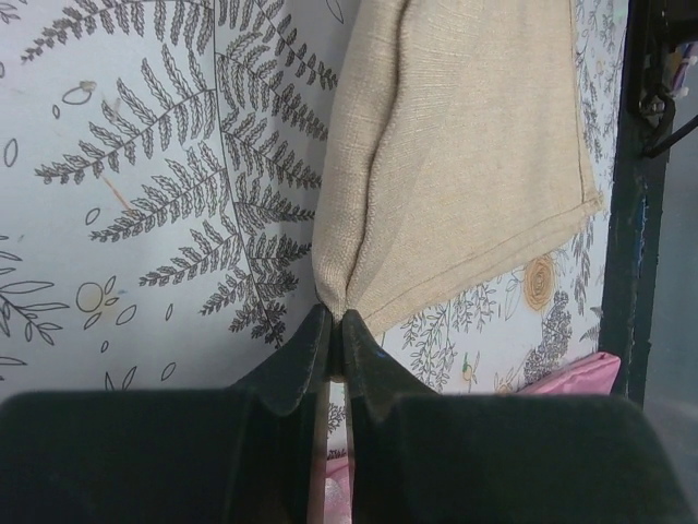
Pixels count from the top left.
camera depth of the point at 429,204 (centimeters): 19.2
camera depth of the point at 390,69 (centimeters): 14.2
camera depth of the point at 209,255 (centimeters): 13.7
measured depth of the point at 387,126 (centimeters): 14.5
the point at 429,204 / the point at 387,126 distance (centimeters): 5.7
